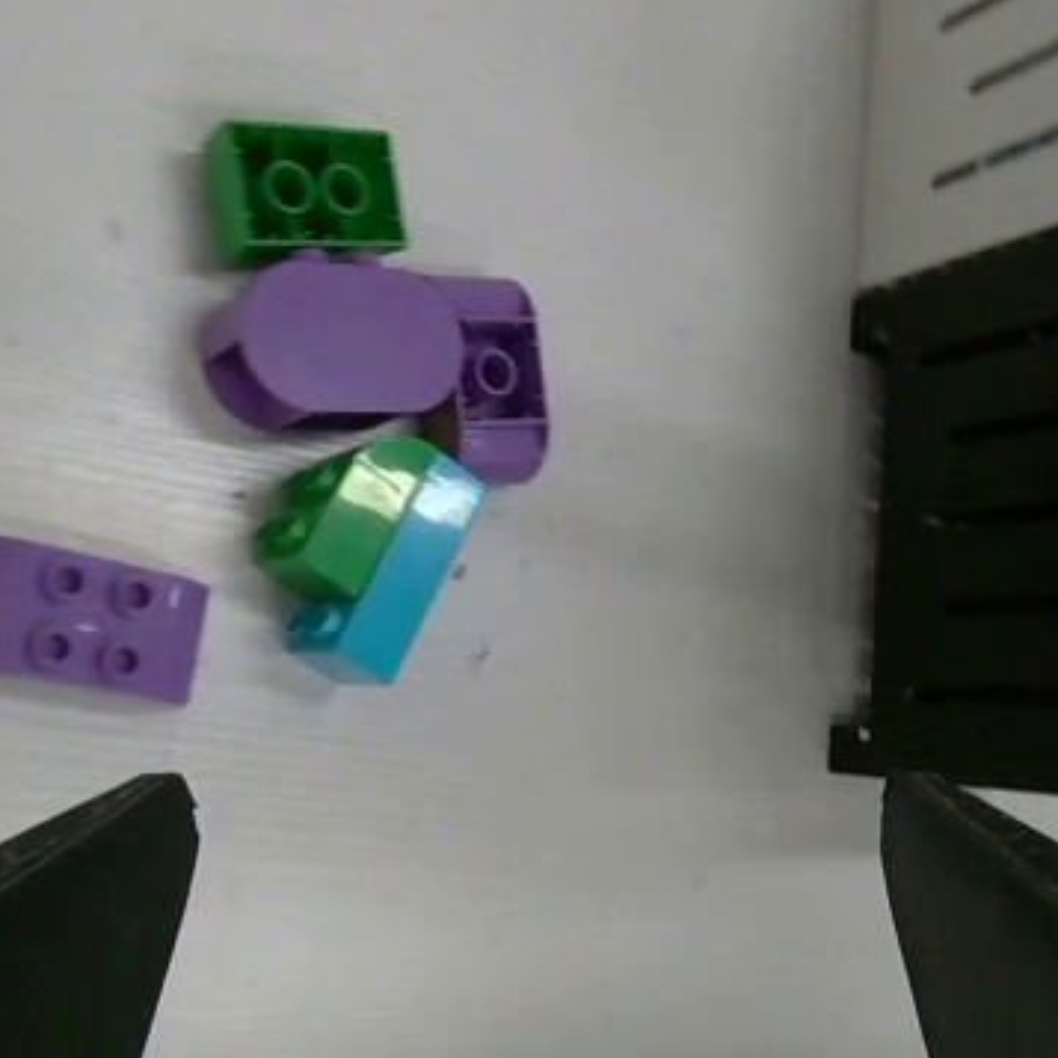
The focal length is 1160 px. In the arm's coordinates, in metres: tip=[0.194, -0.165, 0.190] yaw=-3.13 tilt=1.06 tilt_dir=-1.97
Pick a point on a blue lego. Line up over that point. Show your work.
Blue lego: pixel (360, 638)
Going straight down, the gripper lands at: (136, 760)
Gap right in the image: about 0.047 m
Gap up in the image: about 0.031 m
Image right, in the arm's axes = (cos(yaw), sin(yaw)) = (cos(-3.13), sin(-3.13)) = (-1.000, -0.012)
Image up, in the arm's axes = (-sin(yaw), cos(yaw)) = (0.012, -1.000)
Move = gap right * image right + gap up * image up = 0.047 * (-1.000, -0.012) + 0.031 * (0.012, -1.000) = (-0.047, -0.032) m
Target = tip + move = (0.194, -0.165) + (-0.047, -0.032) = (0.147, -0.197) m
Length of the move = sqrt((-0.047)^2 + (-0.032)^2) = 0.057 m
Already lined up (within 0.02 m)? 0.057 >= 0.02, so no
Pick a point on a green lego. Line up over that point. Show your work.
Green lego: pixel (291, 188)
Going straight down, the gripper lands at: (136, 760)
Gap right in the image: about 0.032 m
Gap up in the image: about 0.151 m
Image right, in the arm's axes = (cos(yaw), sin(yaw)) = (cos(-3.13), sin(-3.13)) = (-1.000, -0.012)
Image up, in the arm's axes = (-sin(yaw), cos(yaw)) = (0.012, -1.000)
Move = gap right * image right + gap up * image up = 0.032 * (-1.000, -0.012) + 0.151 * (0.012, -1.000) = (-0.030, -0.151) m
Target = tip + move = (0.194, -0.165) + (-0.030, -0.151) = (0.164, -0.316) m
Length of the move = sqrt((-0.030)^2 + (-0.151)^2) = 0.154 m
Already lined up (within 0.02 m)? 0.154 >= 0.02, so no
